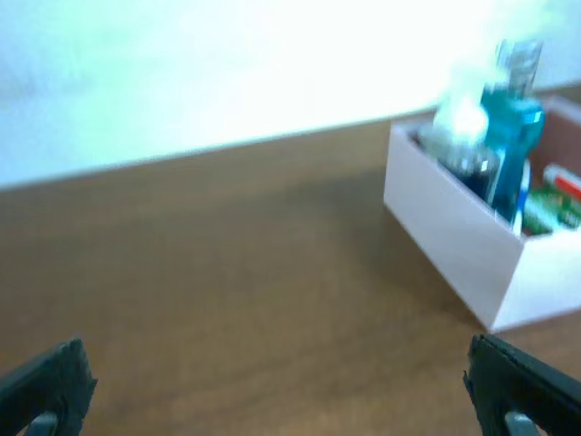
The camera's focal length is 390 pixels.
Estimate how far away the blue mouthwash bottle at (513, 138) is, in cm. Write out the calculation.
Physical span ≈ 13.8 cm
Opposite edges: (509, 40), (517, 203)
Span in the image = √((517 − 509)² + (203 − 40)²) = 163 px
Depth = focal length × physical span / span in the image = 390 × 13.8 / 163 = 33.0 cm
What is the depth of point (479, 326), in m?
0.303
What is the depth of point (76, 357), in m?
0.090
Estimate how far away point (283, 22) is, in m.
0.537
